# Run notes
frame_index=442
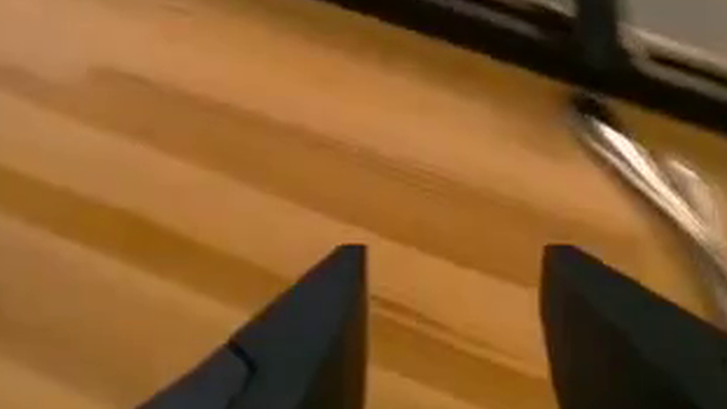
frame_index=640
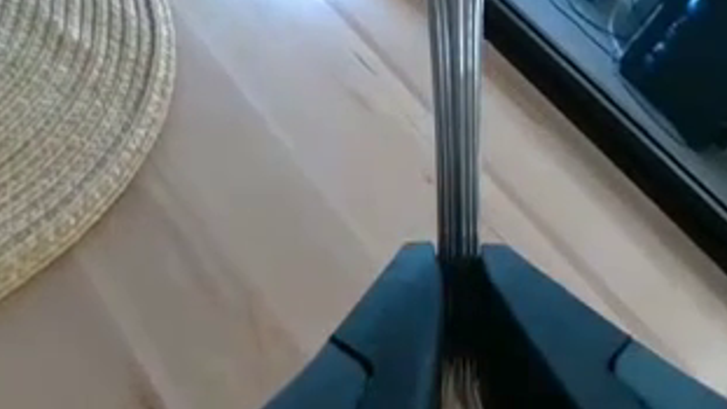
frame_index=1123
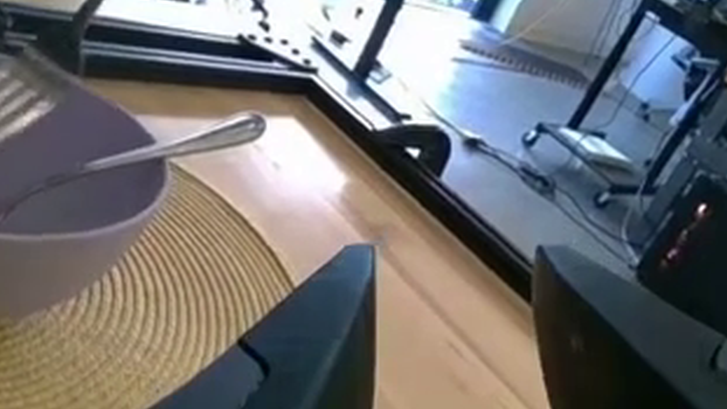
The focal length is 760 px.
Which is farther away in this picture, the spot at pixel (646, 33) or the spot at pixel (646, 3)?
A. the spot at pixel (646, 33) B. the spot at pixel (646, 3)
A
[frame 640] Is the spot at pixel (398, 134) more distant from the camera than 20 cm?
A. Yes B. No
A
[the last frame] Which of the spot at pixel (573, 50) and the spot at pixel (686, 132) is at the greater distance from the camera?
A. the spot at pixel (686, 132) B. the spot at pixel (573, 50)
B
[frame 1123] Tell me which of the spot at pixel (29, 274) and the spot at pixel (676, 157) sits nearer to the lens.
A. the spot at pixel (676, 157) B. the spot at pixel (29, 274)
B
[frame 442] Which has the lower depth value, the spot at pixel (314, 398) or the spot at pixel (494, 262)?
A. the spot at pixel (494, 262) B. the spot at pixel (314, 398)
B
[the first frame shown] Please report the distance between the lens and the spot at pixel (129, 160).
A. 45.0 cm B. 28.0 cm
B
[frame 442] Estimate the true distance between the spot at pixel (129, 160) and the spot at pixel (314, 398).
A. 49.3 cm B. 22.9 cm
B
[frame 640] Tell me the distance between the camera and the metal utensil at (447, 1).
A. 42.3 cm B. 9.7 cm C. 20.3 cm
B
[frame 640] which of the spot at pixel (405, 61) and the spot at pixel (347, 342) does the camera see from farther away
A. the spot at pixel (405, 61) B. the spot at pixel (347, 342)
A
